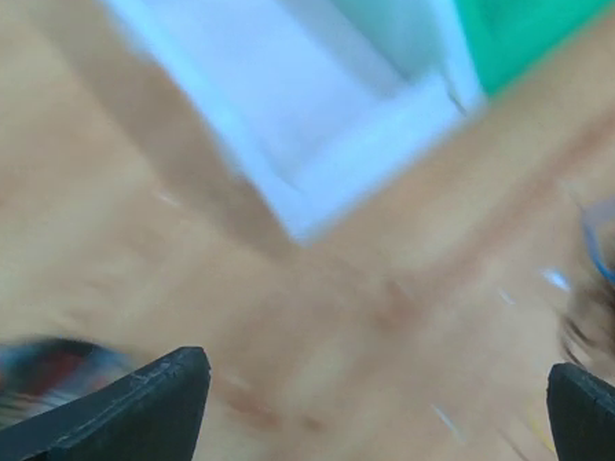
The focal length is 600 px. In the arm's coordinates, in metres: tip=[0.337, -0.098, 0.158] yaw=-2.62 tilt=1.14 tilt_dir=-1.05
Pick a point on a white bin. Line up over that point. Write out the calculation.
White bin: pixel (308, 46)
Going straight down, the gripper lands at: (376, 410)
Error right in the picture: about -0.042 m
Error up in the picture: about 0.200 m
Picture right, in the arm's axes = (cos(yaw), sin(yaw)) = (cos(-2.62), sin(-2.62)) = (-0.867, -0.498)
Picture up, in the arm's axes = (-sin(yaw), cos(yaw)) = (0.498, -0.867)
Move = error right * picture right + error up * picture up = -0.042 * (-0.867, -0.498) + 0.200 * (0.498, -0.867) = (0.136, -0.152) m
Goal = tip + move = (0.337, -0.098) + (0.136, -0.152) = (0.473, -0.250) m
Length of the move = sqrt(0.136^2 + (-0.152)^2) = 0.204 m
Already lined up (within 0.02 m)? 0.204 >= 0.02, so no
